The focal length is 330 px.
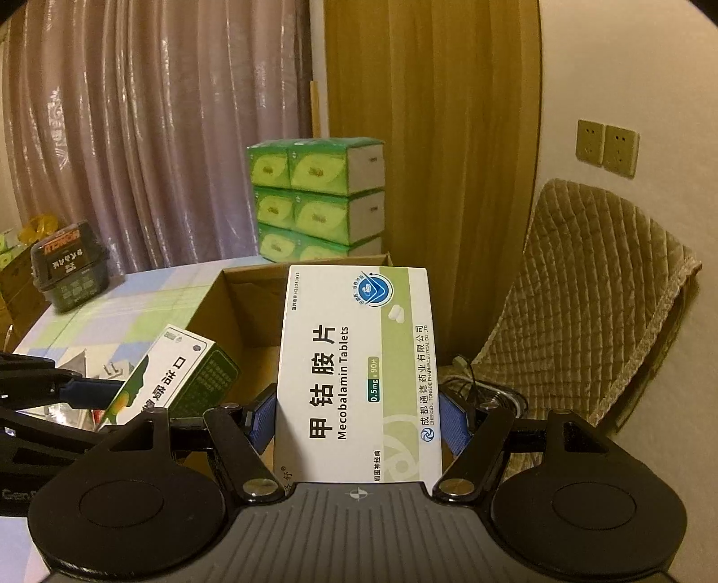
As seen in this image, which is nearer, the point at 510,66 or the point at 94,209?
the point at 510,66

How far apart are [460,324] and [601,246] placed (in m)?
0.497

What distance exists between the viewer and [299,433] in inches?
4.68

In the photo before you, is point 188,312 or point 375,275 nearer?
point 375,275

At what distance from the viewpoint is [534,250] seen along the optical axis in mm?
669

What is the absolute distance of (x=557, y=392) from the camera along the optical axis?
1.934 ft

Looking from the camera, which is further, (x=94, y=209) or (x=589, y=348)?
(x=94, y=209)

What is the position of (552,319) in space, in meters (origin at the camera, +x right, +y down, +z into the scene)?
(0.408, 0.017, 0.622)

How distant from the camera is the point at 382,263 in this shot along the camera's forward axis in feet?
1.316

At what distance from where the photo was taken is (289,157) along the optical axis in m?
0.520

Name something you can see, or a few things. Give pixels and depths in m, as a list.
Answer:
- dark plastic tub [70, 269]: 0.532 m
- flat white tablet box [359, 372]: 0.130 m
- quilted brown cover [593, 287]: 0.500 m

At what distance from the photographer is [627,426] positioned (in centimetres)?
47.7

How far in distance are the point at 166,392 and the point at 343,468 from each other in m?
0.101

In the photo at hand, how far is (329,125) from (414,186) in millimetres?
225

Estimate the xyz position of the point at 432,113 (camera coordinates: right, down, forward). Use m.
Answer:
(0.156, -0.412, 0.602)

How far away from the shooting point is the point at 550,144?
2.033 feet

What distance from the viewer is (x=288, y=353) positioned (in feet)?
0.436

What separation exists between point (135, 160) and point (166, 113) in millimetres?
253
